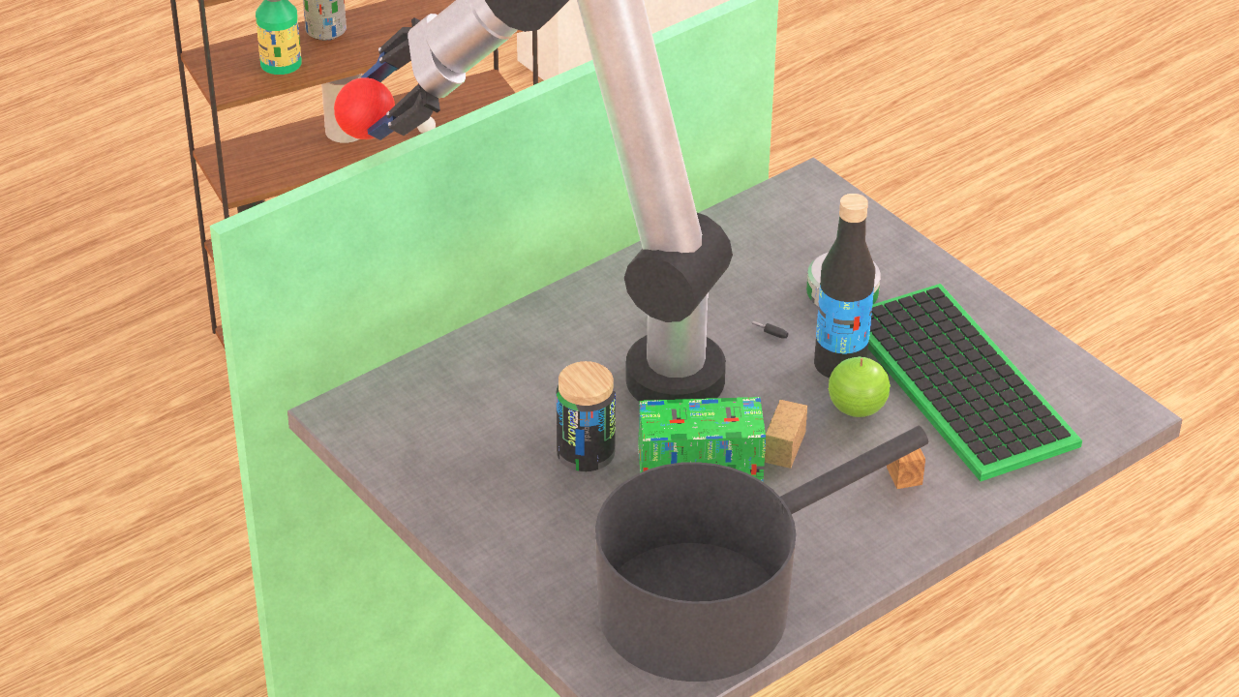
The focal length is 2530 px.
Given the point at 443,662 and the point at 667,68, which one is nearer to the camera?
the point at 667,68

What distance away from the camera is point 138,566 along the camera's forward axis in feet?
12.86

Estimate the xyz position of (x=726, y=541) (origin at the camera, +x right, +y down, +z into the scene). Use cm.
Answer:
(11.2, 20.2, 264.9)

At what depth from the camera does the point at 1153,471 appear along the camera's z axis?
410.0 centimetres

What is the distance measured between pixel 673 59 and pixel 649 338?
1.418ft

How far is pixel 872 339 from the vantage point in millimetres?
2899

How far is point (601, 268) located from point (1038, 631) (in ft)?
3.84

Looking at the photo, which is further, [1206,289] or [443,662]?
[1206,289]

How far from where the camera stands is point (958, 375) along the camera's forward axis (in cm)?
284.8

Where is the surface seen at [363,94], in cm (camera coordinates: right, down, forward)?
(-28.4, -28.2, 280.5)

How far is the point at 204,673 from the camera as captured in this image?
12.316ft

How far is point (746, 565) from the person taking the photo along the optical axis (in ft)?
8.65

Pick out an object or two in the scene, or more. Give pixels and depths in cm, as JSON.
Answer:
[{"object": "plug", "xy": [772, 330], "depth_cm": 291.7}, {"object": "jar", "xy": [586, 416], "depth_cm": 268.7}]

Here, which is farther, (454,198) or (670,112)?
(454,198)

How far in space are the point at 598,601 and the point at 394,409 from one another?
15.64 inches

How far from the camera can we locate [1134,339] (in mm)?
4352

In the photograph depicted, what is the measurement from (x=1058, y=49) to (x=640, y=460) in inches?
100.11

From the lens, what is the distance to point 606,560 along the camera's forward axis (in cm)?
248.4
